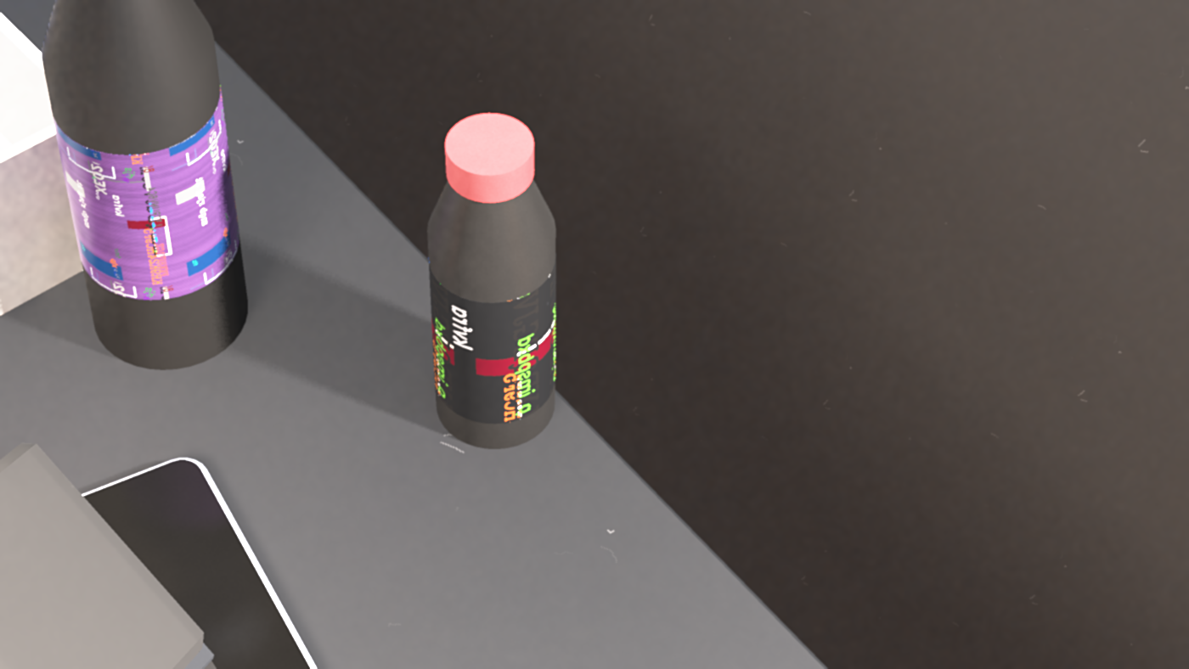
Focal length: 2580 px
1. Going by depth from the camera, is pixel (295, 280) the nearer one relative to pixel (425, 246)? Answer yes or no.
Yes.
2. Please determine how far apart pixel (957, 610) and pixel (159, 154) are.
63.3cm.
3. Depth reading at pixel (166, 276)?
94.7cm.
4. What's the camera depth reading for the bottle located at (493, 288)?
89.5cm.
5. the camera and pixel (1073, 509) less than 60cm apart? Answer yes or no.
No.
6. Say how far the bottle located at (493, 288) is from pixel (295, 280).
14.7cm.
7. Camera distance of pixel (56, 185)?
98.0cm.
